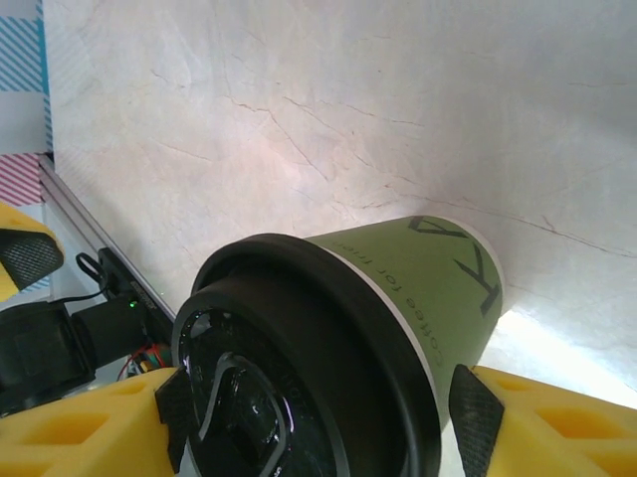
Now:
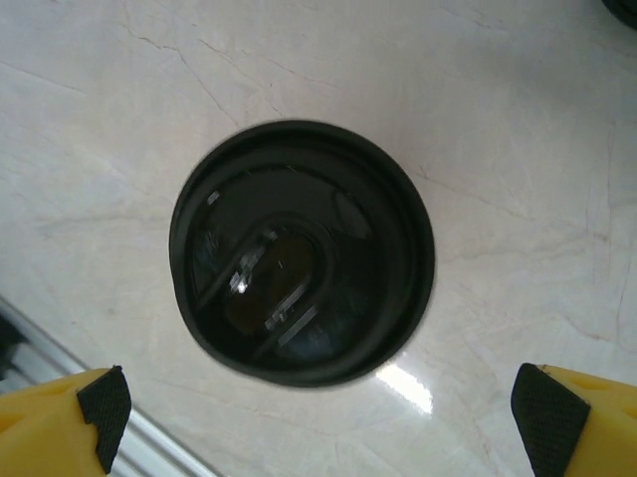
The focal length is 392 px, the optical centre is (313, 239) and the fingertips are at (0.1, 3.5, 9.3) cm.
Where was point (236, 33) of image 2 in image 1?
[313, 83]
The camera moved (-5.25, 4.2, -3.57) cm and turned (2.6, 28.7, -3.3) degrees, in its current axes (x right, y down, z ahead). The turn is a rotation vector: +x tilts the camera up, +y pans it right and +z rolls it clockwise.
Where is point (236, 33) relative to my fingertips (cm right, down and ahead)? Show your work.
Same point in image 1: (313, 83)
Lens distortion: small
With the camera's turn undone = (313, 83) rotated by (-2.6, -28.7, 3.3) degrees = (111, 79)
Disparity in x = 111 - 236 = -125 px
Pixels from centre = 111 - 313 = -202 px
Depth = (focal length * move right - pixels from centre * move ahead) / disparity = (392 * (-5.25) - (-202) * (-3.57)) / (-125) = (-2058 - 721.14) / (-125) = -2779.14 / (-125) = 22.2 cm
Right of the camera = (x - centre x) * depth / focal length = (236 - 313) * 22.2 / 392 = -4.4 cm
Down from the camera = (y - centre y) * depth / focal length = (33 - 239) * 22.2 / 392 = -11.7 cm
From the fingertips = (right, down, depth) - fingertips = (-4.4, -11.7, 22.2) - (0.1, 3.5, 9.3) = (-4.5, -15.2, 12.9) cm
Between the fingers? no
